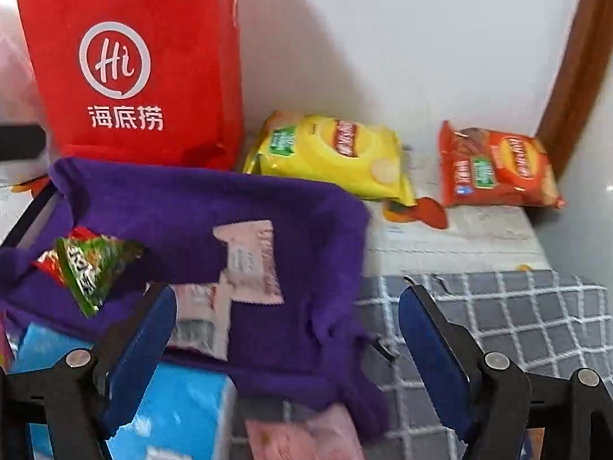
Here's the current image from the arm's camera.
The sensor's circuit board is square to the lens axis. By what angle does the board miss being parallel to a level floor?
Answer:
Approx. 44°.
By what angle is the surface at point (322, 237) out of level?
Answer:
Approx. 39°.
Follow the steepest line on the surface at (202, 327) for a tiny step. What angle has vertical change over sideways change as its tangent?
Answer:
Approx. 14°.
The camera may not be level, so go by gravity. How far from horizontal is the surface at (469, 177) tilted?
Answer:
Approx. 35°.
